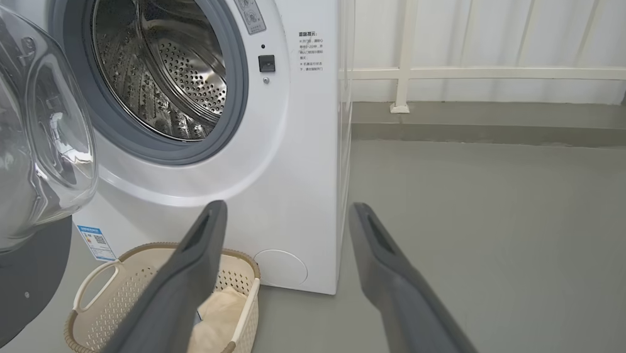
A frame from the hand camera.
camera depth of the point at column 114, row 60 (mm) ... 504
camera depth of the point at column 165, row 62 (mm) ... 654
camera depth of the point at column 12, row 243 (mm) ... 271
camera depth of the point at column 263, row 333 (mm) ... 553
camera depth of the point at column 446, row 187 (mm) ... 908
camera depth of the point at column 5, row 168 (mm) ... 236
